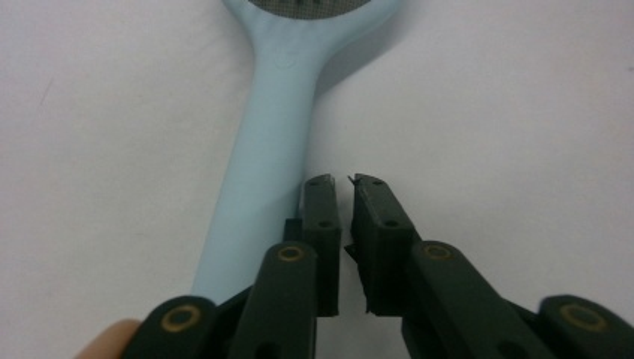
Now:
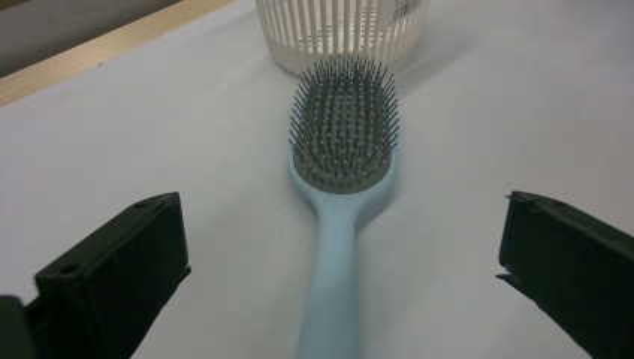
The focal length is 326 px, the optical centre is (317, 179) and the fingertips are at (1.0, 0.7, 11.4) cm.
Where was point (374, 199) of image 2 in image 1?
[358, 33]
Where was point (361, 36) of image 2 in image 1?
out of view
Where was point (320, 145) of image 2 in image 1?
out of view
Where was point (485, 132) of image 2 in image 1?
out of view
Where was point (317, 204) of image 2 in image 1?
[254, 29]
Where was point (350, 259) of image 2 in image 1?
[301, 123]
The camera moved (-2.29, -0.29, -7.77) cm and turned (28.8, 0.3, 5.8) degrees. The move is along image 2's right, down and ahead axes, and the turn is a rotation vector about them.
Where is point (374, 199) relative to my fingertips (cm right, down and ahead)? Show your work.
Same point in image 1: (358, 33)
Lens distortion: small
Corrected for the turn = (358, 33) rotated by (-28.8, -0.3, -5.8) degrees = (347, 202)
Disparity in x = 347 − 374 = -27 px
Pixels from centre = 347 − 317 = 30 px
Depth = (focal length × move right − pixels from centre × move ahead) / disparity = (326 × (-2.29) − 30 × (-7.77)) / (-27) = (-746.54 − (-233.1)) / (-27) = -513.44 / (-27) = 19.0 cm
Right of the camera = (x − centre x) × depth / focal length = (374 − 317) × 19.0 / 326 = 3.3 cm
Down from the camera = (y − centre y) × depth / focal length = (199 − 179) × 19.0 / 326 = 1.2 cm
Offset = (right, down, depth) − fingertips = (3.3, 1.2, 19.0) − (1.0, 0.7, 11.4) = (2.3, 0.5, 7.6) cm
Between the fingers? no
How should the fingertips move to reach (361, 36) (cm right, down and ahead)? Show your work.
Same point in image 1: out of view, so can't triangulate
Depth ≈ 23.3 cm
Right of the camera = (x − centre x) × depth / focal length = (361 − 317) × 23.3 / 326 = 3.1 cm
Down from the camera = (y − centre y) × depth / focal length = (36 − 179) × 23.3 / 326 = -10.2 cm
Offset = (right, down, depth) − fingertips = (3.1, -10.2, 23.3) − (1.0, 0.7, 11.4) = (2.1, -10.9, 11.9) cm
Between the fingers? no
